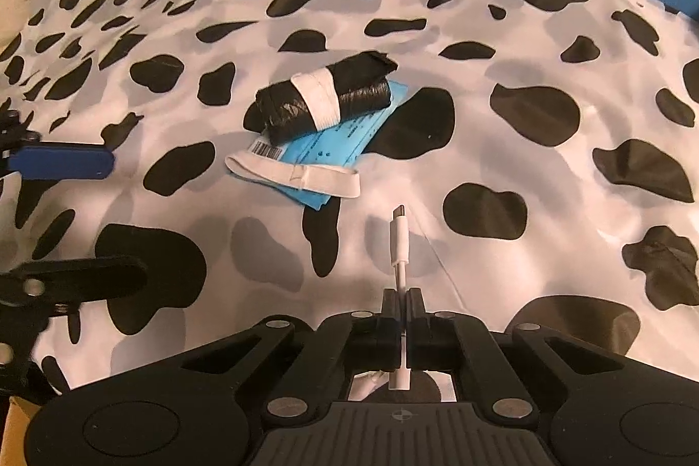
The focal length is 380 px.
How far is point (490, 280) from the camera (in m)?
0.20
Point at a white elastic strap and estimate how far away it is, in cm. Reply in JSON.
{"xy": [317, 86], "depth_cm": 23.4}
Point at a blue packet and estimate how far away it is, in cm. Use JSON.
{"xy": [336, 147], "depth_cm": 25.2}
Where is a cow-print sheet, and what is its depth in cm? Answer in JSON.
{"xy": [598, 153], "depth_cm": 25.1}
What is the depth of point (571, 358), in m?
0.07
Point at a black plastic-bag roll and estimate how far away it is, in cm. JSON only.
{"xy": [348, 89], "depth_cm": 23.9}
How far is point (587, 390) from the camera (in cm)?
5.7
